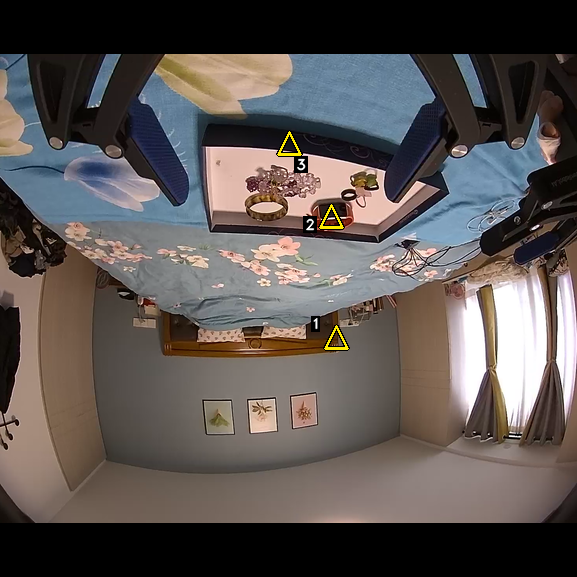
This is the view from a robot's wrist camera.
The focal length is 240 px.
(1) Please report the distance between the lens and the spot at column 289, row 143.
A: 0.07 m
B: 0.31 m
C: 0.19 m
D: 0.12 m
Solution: C
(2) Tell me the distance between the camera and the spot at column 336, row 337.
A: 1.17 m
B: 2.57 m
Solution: B
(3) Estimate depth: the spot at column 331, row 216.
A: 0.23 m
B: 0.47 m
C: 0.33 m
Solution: C
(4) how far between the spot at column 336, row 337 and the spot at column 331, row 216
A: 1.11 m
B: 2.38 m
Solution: B
